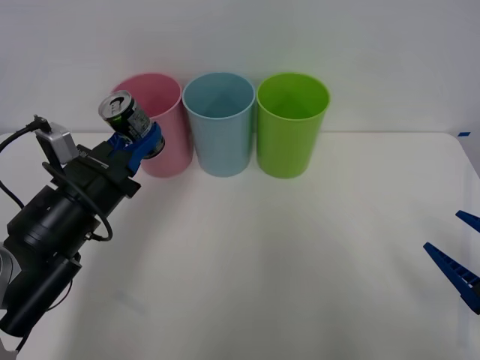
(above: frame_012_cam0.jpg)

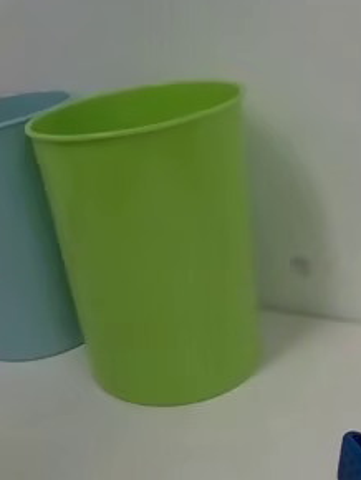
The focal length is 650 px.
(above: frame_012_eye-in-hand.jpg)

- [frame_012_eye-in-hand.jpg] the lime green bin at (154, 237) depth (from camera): 46 centimetres
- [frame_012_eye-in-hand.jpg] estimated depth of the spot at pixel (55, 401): 54 centimetres
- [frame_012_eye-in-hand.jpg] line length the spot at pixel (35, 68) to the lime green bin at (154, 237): 29 centimetres
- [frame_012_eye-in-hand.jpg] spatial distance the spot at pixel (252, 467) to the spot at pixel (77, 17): 42 centimetres
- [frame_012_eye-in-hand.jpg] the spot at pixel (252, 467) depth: 44 centimetres
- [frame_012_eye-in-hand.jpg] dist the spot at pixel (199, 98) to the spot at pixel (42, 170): 15 centimetres
